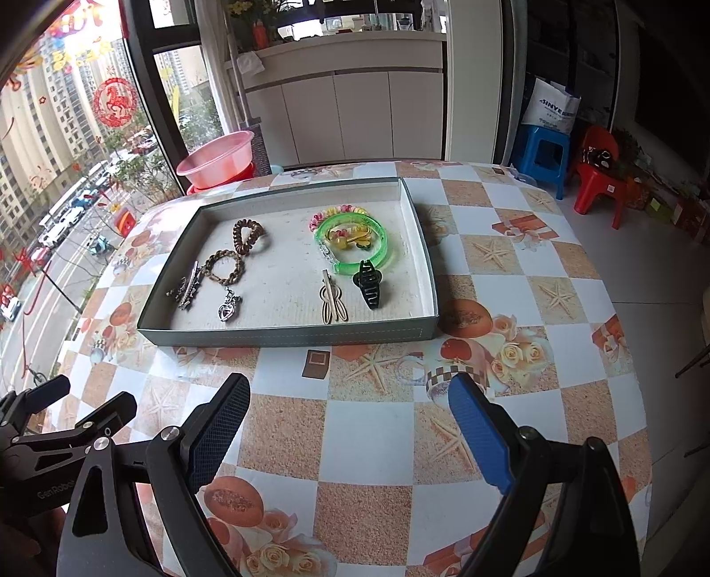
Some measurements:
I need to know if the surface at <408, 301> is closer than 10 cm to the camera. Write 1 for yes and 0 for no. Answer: 0
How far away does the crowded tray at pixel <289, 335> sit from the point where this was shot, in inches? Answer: 8.4 in
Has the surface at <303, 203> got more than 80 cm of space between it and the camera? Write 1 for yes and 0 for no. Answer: 0
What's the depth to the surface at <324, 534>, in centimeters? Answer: 13.9 cm
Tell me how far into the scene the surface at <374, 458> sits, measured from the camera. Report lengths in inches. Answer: 6.7 in
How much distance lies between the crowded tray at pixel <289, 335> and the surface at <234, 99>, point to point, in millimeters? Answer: 1642 mm
